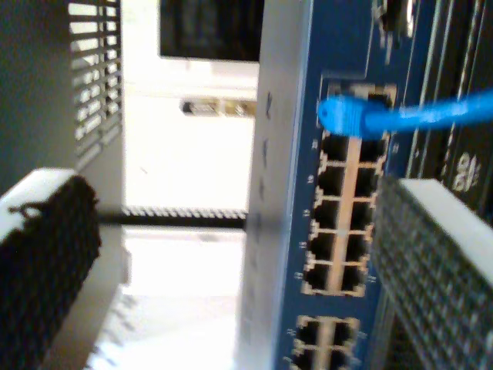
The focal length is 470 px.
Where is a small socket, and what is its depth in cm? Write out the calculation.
Position in the image: (331, 179)
Endpoints: (329, 195), (331, 166)
Size in pixels = √((331 − 329)² + (195 − 166)²) = 29 px
Physical size ≈ 1.2 cm
Depth = focal length × physical size / size in pixels = 470 × 1.2 / 29 = 19.4 cm
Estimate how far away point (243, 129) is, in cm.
286.4
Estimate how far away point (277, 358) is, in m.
0.214
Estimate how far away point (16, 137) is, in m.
0.286
